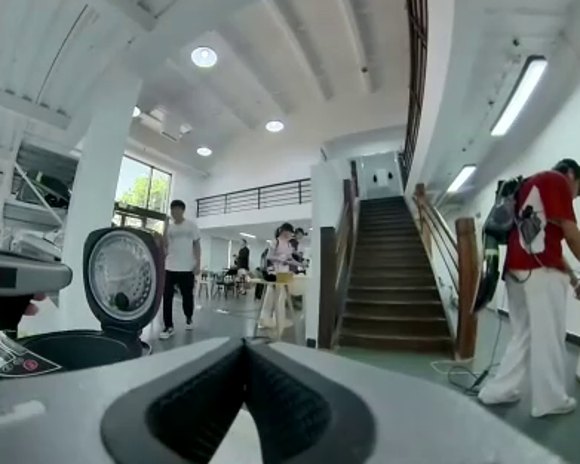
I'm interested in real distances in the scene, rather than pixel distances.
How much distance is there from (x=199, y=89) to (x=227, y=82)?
0.797 m

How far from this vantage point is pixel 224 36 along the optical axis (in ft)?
12.848

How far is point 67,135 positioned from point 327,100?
22.577ft

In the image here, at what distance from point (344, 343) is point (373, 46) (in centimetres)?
631.2

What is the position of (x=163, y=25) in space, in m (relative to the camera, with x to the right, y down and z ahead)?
(-0.757, -1.369, 0.974)

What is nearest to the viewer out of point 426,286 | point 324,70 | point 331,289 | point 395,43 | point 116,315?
point 116,315

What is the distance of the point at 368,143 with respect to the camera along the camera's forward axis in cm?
640.2

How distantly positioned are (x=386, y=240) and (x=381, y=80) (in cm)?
478.8

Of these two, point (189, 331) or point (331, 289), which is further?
point (189, 331)

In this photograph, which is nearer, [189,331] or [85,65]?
[85,65]

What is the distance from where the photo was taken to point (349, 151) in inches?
260.13

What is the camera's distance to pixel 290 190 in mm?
6971

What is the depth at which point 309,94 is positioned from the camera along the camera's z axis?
20.225ft

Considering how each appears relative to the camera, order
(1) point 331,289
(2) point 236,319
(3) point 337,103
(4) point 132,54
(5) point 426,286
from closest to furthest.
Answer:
(4) point 132,54 < (1) point 331,289 < (5) point 426,286 < (2) point 236,319 < (3) point 337,103

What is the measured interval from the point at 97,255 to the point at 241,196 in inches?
284.92

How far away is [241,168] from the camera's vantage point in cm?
750.2

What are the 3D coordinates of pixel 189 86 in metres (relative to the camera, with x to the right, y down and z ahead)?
(-2.539, -3.905, 4.840)

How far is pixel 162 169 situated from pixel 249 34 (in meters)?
5.231

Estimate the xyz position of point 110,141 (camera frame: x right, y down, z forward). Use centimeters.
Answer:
(-121.5, -63.6, 115.6)

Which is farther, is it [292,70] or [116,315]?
[292,70]

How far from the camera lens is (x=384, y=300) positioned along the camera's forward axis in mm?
2757

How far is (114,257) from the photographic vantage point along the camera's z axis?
18.27 inches

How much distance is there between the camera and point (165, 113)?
17.289 ft
